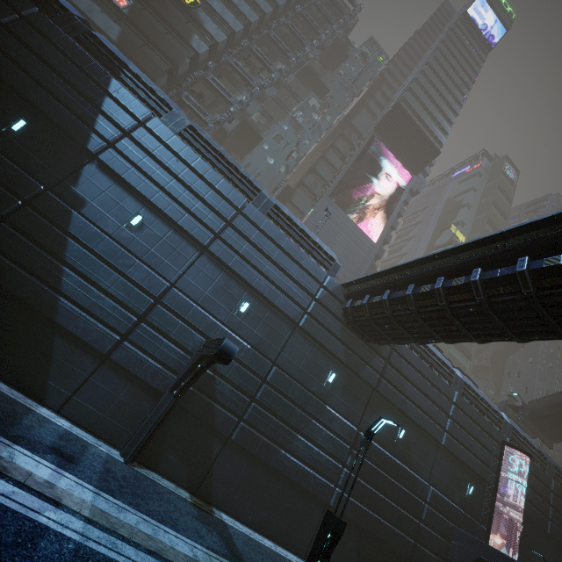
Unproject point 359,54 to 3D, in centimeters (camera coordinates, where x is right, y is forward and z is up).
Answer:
(1225, 4378, 3537)

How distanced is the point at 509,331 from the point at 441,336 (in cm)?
276

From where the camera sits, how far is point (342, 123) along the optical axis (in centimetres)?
4359

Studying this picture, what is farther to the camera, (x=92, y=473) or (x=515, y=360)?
(x=515, y=360)

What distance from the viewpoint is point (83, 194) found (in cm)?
1170

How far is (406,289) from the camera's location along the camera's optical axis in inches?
497

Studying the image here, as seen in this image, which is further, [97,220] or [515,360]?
[515,360]

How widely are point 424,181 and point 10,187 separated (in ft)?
168

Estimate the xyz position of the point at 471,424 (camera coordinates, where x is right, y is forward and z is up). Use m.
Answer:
(12.65, 18.61, -9.51)

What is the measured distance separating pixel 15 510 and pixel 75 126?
13.3m

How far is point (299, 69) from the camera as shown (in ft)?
120

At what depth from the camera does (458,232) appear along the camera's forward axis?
57.6m

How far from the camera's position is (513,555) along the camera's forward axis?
56.1 feet

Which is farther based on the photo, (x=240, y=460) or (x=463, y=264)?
(x=240, y=460)

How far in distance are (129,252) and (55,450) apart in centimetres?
742

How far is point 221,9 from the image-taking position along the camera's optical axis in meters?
29.5

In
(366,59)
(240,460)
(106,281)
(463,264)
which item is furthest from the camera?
(366,59)

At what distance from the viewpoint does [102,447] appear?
9703 mm

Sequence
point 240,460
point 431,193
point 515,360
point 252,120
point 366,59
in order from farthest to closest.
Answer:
point 431,193
point 515,360
point 366,59
point 252,120
point 240,460

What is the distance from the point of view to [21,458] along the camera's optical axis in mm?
6289

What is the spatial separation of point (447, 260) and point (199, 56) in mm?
30269

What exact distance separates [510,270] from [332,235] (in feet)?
76.3

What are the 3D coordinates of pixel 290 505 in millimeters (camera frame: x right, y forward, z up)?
(415, 12641, -10093)
